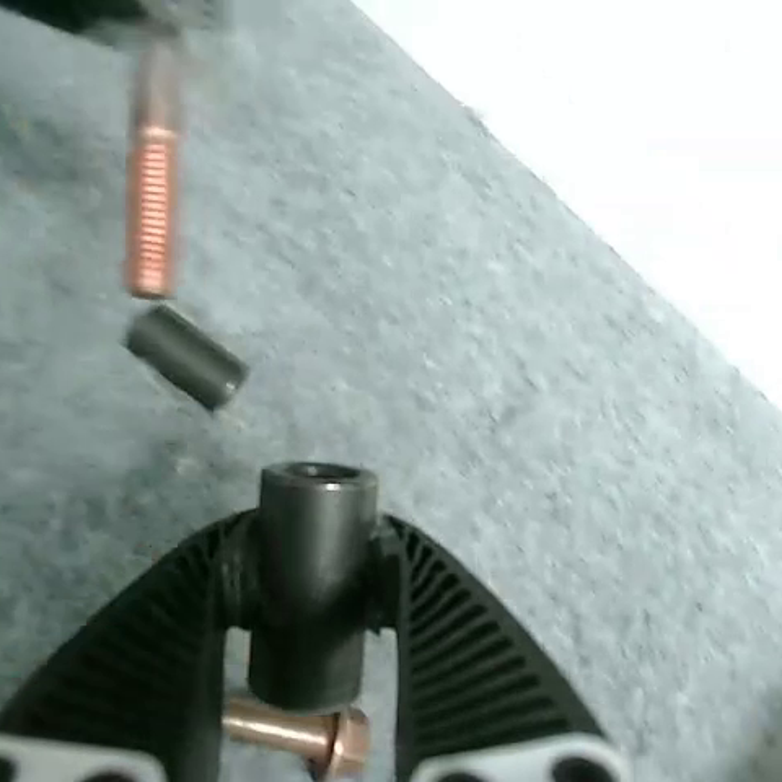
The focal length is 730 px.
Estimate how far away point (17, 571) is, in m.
0.169
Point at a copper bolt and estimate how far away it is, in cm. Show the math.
Location: (155, 96)
Endpoints: (147, 297), (158, 37)
Apparent size = √((158 − 147)² + (297 − 37)²) = 260 px
True size ≈ 4.6 cm
Depth = focal length × true size ÷ apparent size = 730 × 4.6 ÷ 260 = 12.9 cm
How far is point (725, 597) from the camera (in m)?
0.285
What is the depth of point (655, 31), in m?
0.381
